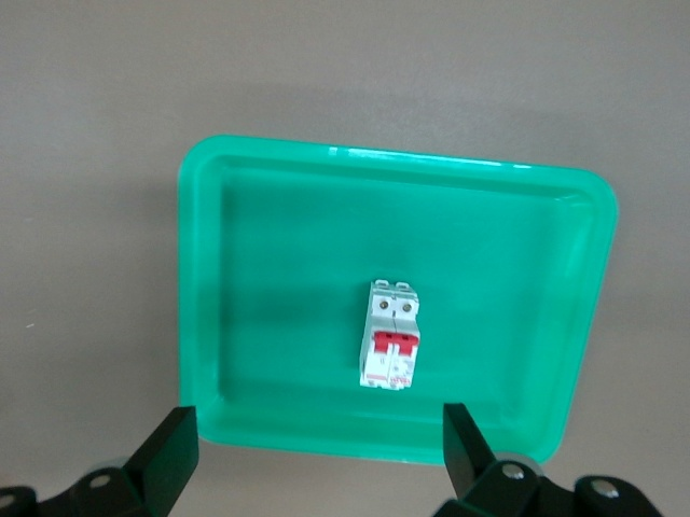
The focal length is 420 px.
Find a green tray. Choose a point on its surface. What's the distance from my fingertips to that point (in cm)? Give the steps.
Where the fingertips would meet: pixel (320, 412), depth ~ 16.4 cm
Green tray: pixel (291, 225), depth ~ 34.5 cm
Ahead = object depth - fingertip depth = 34.5 - 16.4 = 18.1 cm
Right of the fingertips ~ -3.5 cm
Down from the fingertips ~ -8.8 cm
Straight-line distance = sqrt(ahead**2 + right**2 + down**2) = sqrt(18.1**2 + (-3.5)**2 + (-8.8)**2) = 20.4 cm
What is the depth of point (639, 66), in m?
0.308
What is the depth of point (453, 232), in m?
0.342
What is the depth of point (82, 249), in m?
0.353
